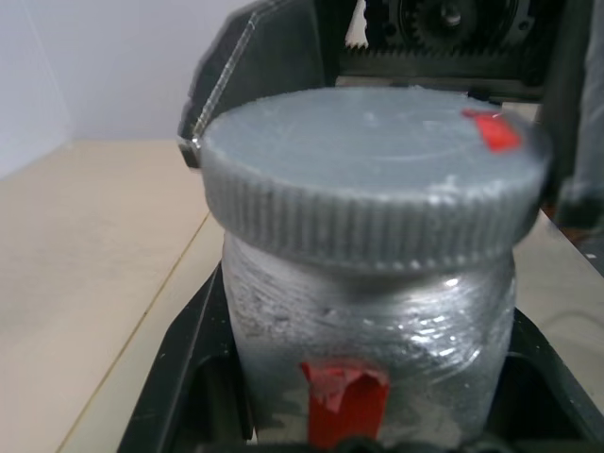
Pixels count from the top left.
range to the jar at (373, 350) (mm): 53
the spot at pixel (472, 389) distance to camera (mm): 57
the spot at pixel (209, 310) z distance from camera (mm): 67
